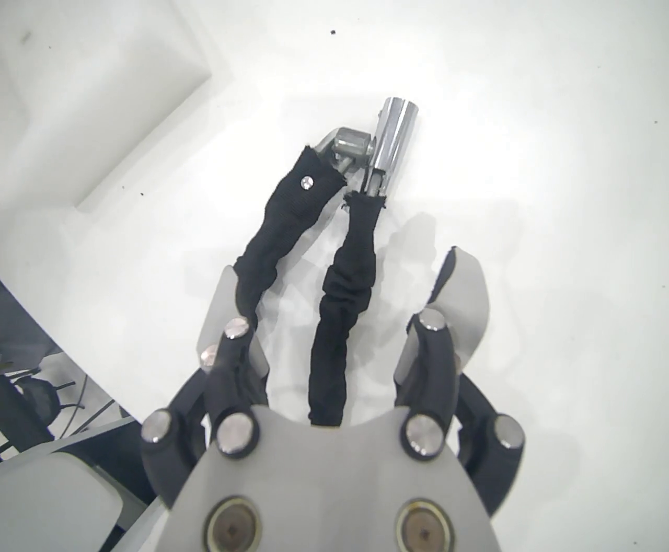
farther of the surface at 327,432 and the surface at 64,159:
the surface at 64,159
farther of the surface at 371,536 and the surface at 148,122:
the surface at 148,122
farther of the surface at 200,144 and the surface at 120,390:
the surface at 120,390
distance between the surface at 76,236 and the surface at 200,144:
13.8 centimeters
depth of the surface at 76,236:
18.8 centimeters
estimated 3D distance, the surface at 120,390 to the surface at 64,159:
20.0 centimeters
